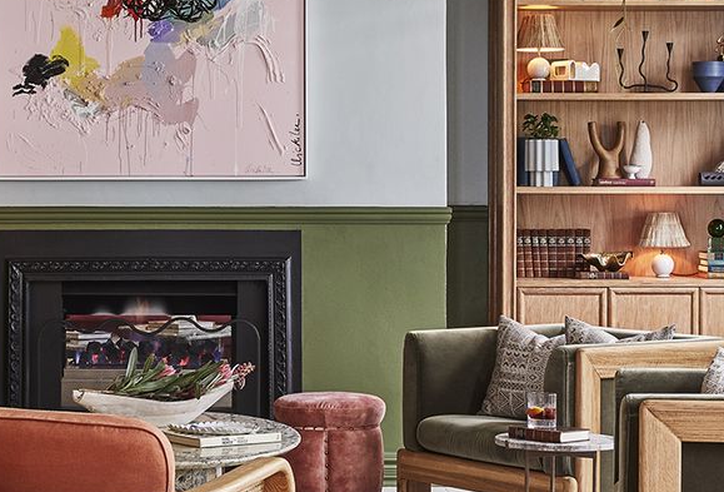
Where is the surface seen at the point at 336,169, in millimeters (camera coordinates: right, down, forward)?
(-111, -331, 6601)

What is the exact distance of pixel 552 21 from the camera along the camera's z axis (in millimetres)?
7058

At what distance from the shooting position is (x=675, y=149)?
23.6ft

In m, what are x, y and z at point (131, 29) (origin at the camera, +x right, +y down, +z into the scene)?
(-0.99, -0.93, 6.47)

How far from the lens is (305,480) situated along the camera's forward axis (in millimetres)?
5781

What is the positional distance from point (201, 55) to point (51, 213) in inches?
36.9

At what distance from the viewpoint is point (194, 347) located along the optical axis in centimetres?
667

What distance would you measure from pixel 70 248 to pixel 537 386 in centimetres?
217

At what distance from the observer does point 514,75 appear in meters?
6.78

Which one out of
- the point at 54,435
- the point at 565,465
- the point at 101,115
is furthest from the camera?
the point at 101,115

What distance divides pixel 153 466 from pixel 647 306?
13.6 feet

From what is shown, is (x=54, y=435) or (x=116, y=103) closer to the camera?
(x=54, y=435)

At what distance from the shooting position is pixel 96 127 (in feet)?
21.1

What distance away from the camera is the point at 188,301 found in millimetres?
6671

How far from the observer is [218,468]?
163 inches

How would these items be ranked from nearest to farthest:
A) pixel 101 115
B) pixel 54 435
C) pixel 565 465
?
1. pixel 54 435
2. pixel 565 465
3. pixel 101 115

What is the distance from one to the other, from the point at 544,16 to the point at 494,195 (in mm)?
848

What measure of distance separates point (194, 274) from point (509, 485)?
1.94 metres

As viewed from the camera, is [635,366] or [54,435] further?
[635,366]

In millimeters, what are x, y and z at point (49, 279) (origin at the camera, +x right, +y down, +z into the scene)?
(-1356, 146, 6479)

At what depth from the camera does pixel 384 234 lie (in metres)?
6.63

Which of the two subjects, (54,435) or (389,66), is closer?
(54,435)

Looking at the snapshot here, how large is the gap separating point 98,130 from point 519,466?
7.91 ft
